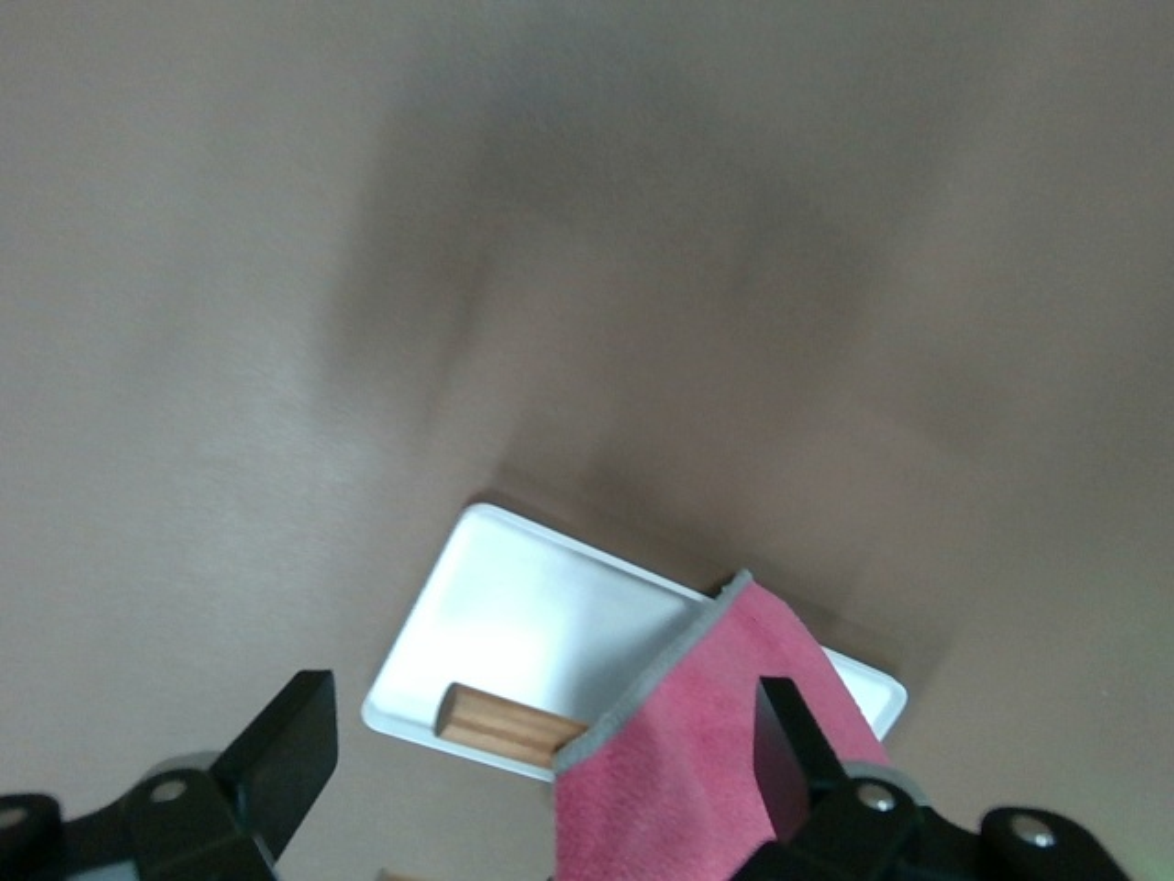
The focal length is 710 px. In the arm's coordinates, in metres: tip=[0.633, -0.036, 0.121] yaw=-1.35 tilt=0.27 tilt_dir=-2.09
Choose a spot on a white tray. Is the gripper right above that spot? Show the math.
White tray: at (527, 615)
Going straight down, the gripper lands at: (503, 527)
Offset right in the picture ≈ 0.008 m
Offset up in the picture ≈ -0.040 m
Picture right, in the arm's axes = (cos(yaw), sin(yaw)) = (cos(-1.35), sin(-1.35)) = (0.219, -0.976)
Picture up, in the arm's axes = (-sin(yaw), cos(yaw)) = (0.976, 0.219)
Move = offset right × picture right + offset up × picture up = 0.008 × (0.219, -0.976) + (-0.040) × (0.976, 0.219) = (-0.037, -0.017) m
Goal = tip + move = (0.633, -0.036) + (-0.037, -0.017) = (0.596, -0.053) m
Length of the move = √((-0.037)² + (-0.017)²) = 0.041 m
Lined up (within 0.02 m)? 0.041 ≥ 0.02, so no
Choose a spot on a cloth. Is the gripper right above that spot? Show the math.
Cloth: at (657, 799)
Going straight down, the gripper lands at: (503, 527)
Offset right in the picture ≈ 0.033 m
Offset up in the picture ≈ -0.048 m
Picture right, in the arm's axes = (cos(yaw), sin(yaw)) = (cos(-1.35), sin(-1.35)) = (0.219, -0.976)
Picture up, in the arm's axes = (-sin(yaw), cos(yaw)) = (0.976, 0.219)
Move = offset right × picture right + offset up × picture up = 0.033 × (0.219, -0.976) + (-0.048) × (0.976, 0.219) = (-0.040, -0.043) m
Goal = tip + move = (0.633, -0.036) + (-0.040, -0.043) = (0.593, -0.079) m
Length of the move = √((-0.040)² + (-0.043)²) = 0.059 m
Lined up (within 0.02 m)? 0.059 ≥ 0.02, so no
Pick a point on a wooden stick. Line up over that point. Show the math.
Wooden stick: at (490, 724)
Going straight down, the gripper lands at: (503, 527)
Offset right in the picture ≈ -0.010 m
Offset up in the picture ≈ -0.081 m
Picture right, in the arm's axes = (cos(yaw), sin(yaw)) = (cos(-1.35), sin(-1.35)) = (0.219, -0.976)
Picture up, in the arm's axes = (-sin(yaw), cos(yaw)) = (0.976, 0.219)
Move = offset right × picture right + offset up × picture up = -0.010 × (0.219, -0.976) + (-0.081) × (0.976, 0.219) = (-0.081, -0.008) m
Goal = tip + move = (0.633, -0.036) + (-0.081, -0.008) = (0.552, -0.044) m
Length of the move = √((-0.081)² + (-0.008)²) = 0.081 m
Lined up before moving (within 0.02 m)? 0.081 ≥ 0.02, so no
